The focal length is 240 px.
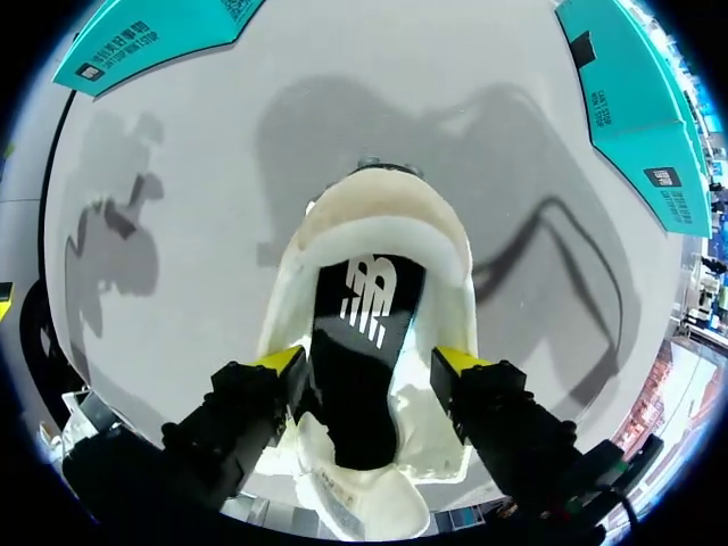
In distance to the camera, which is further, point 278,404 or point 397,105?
point 397,105

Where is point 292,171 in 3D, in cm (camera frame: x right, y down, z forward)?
(-5.4, -6.7, 16.1)

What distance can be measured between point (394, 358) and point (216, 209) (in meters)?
0.17

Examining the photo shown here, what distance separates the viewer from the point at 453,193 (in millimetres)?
167

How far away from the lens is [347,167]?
162mm

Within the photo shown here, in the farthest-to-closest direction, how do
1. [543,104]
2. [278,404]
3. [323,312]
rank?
[543,104]
[323,312]
[278,404]

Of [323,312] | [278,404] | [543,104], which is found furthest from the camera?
[543,104]

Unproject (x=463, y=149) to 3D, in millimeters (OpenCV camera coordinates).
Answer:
(75, -88, 161)

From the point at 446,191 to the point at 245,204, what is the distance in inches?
5.98

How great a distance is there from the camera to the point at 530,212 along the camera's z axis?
0.556 feet

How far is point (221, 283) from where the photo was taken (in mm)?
172

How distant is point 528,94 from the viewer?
0.499 ft

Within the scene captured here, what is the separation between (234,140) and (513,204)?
23.3cm

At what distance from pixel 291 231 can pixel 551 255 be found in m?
0.23

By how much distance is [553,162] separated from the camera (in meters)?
0.16

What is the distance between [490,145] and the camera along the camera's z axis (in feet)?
0.53

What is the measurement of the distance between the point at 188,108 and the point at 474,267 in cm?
29.8

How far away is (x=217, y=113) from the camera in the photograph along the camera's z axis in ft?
0.49

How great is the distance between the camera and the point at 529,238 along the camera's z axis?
17.3 centimetres

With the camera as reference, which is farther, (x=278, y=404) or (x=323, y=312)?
(x=323, y=312)

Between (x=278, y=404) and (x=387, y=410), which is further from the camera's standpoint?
(x=387, y=410)

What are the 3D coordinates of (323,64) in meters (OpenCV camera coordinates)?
(-0.036, -0.164, 0.148)

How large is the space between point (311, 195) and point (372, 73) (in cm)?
11.4
